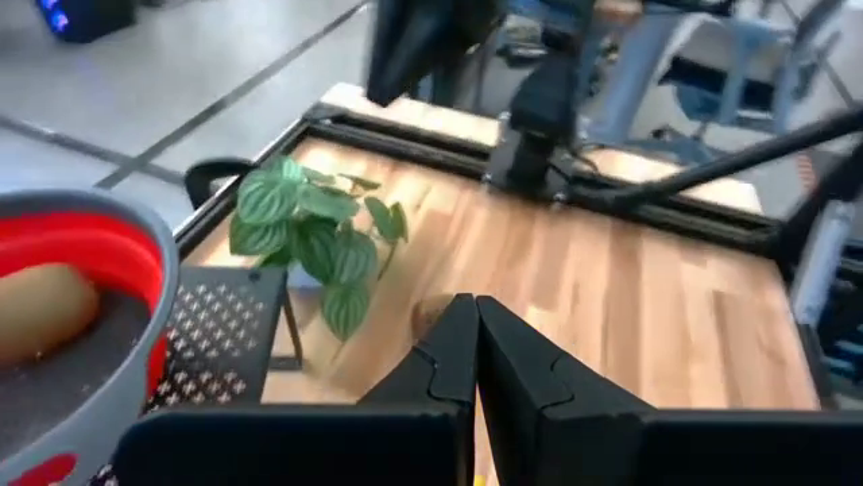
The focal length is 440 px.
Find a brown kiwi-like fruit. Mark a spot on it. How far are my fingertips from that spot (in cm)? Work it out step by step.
Where the fingertips would meet: at (474, 323), depth ≈ 11.0 cm
Brown kiwi-like fruit: at (49, 296), depth ≈ 26.4 cm
Ahead = object depth - fingertip depth = 26.4 - 11.0 = 15.4 cm
Right of the fingertips ≈ -24.6 cm
Down from the fingertips ≈ 1.1 cm
Total distance = sqrt(ahead^2 + right^2 + down^2) = sqrt(15.4^2 + (-24.6)^2 + 1.1^2) = 29.0 cm
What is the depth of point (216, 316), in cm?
31.8
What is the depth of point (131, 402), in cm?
19.2
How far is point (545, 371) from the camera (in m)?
0.068
